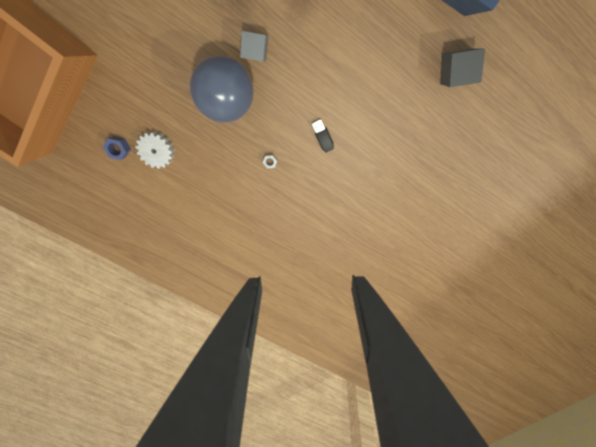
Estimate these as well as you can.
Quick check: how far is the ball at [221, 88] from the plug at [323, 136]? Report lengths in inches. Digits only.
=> 5.2
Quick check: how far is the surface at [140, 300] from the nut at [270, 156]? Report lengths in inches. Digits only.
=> 55.8
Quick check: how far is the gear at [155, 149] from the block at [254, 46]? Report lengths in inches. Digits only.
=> 7.0
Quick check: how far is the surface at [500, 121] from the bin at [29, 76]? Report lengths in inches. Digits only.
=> 22.0
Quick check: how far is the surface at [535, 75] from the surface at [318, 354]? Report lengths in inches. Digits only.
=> 20.6
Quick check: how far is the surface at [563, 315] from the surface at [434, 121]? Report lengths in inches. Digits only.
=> 15.8
